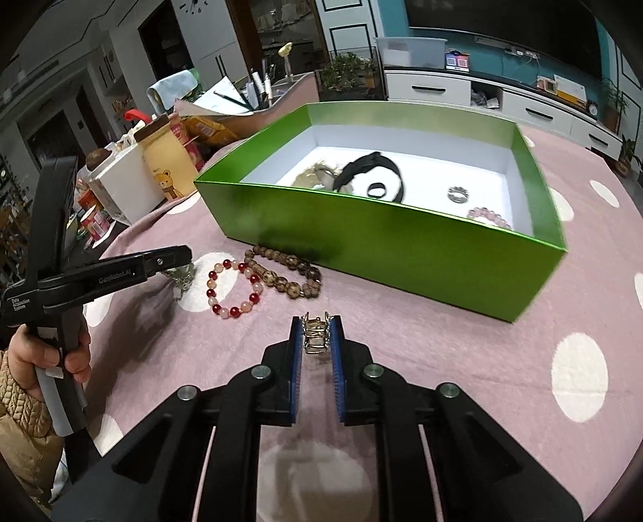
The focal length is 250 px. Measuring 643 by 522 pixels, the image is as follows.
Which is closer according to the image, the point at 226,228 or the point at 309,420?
the point at 309,420

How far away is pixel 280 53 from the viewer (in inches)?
12.29

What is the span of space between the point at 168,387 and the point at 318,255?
160 mm

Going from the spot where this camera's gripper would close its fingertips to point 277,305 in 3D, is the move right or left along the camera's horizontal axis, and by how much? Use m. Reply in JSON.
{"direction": "left", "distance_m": 0.032}

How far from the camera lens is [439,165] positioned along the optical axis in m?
0.257

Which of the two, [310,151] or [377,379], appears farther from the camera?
[310,151]

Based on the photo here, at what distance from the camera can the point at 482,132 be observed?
20.6cm

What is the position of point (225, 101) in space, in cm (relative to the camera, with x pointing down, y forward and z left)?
(-28.4, 35.1, 16.5)

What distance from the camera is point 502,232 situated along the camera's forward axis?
0.090 metres

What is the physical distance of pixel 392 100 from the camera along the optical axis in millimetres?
1451

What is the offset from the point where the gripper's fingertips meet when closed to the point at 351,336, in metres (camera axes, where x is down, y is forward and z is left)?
(0.013, 0.025, -0.020)

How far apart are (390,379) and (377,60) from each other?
2126mm

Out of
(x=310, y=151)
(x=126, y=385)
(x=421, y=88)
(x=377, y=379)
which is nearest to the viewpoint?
(x=377, y=379)

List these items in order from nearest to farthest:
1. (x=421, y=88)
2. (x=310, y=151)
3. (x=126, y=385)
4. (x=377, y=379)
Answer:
(x=377, y=379)
(x=126, y=385)
(x=310, y=151)
(x=421, y=88)

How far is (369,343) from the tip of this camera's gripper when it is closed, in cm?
4.0

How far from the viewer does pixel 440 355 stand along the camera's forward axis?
13.1 cm

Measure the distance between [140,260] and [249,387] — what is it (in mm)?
135

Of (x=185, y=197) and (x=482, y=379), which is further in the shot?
(x=185, y=197)

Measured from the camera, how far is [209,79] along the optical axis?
2139 mm

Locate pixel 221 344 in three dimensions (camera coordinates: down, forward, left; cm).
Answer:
(6.3, 16.8, 7.2)

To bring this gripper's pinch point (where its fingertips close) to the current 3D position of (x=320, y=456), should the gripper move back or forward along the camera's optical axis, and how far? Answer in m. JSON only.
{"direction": "back", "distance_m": 0.023}

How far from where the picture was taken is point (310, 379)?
0.140 meters

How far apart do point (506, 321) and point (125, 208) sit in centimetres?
50.6

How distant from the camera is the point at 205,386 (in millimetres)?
147

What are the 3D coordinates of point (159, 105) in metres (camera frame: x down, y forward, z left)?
(-0.362, 0.399, 0.368)

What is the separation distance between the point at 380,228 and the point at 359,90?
1799 mm

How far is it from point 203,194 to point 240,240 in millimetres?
60
